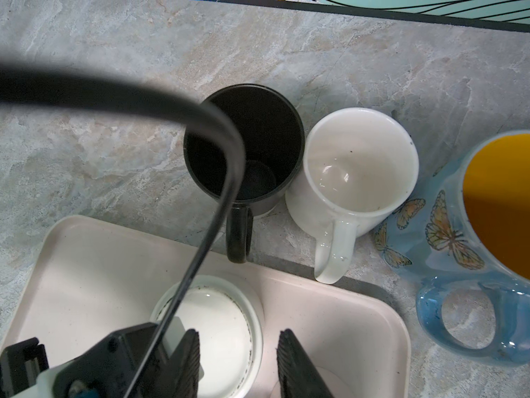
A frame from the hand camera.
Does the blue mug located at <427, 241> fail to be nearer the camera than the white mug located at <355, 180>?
no

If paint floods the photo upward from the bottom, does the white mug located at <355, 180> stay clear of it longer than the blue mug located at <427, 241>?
yes

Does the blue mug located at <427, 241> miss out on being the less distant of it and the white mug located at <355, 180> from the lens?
no

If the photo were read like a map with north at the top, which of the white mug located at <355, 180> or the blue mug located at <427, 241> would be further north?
the white mug

